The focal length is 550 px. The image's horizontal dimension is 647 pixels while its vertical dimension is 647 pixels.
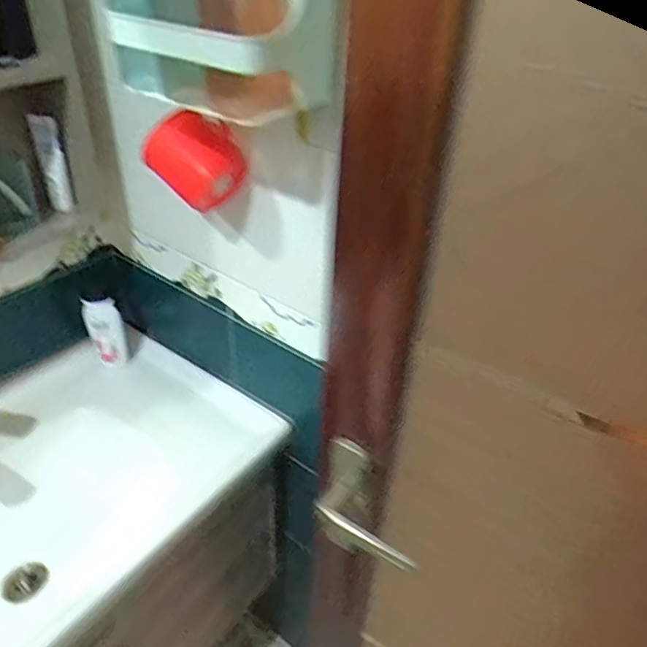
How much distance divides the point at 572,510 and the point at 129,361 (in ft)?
2.639

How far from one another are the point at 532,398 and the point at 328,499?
253 mm

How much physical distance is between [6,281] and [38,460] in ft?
1.002

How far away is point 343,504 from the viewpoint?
61.6cm

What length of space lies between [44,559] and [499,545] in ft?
2.355

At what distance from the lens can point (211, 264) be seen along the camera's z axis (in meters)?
0.886

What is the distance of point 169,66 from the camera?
22.26 inches

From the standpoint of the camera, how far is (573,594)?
1.973 ft

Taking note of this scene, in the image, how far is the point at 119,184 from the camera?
3.032 feet

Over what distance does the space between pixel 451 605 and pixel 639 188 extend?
22.27 inches

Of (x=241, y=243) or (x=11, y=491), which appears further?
(x=11, y=491)

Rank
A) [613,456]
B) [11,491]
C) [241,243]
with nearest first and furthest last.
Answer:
[613,456], [241,243], [11,491]

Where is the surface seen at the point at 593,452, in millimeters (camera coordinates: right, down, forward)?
(258, 123, 530)

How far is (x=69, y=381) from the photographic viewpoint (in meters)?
1.027

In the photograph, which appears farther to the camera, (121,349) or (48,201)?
(121,349)

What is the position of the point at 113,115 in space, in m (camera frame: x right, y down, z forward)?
(-0.324, -0.320, 0.855)

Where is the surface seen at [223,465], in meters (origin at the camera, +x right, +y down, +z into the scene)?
(-0.172, 0.245, 0.957)

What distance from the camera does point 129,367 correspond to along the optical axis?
3.465ft

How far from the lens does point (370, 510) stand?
605mm

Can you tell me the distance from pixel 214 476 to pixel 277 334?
0.289m

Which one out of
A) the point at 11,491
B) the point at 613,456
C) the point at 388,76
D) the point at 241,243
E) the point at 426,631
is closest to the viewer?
the point at 388,76

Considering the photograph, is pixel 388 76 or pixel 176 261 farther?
pixel 176 261

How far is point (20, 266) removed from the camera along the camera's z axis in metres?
0.922
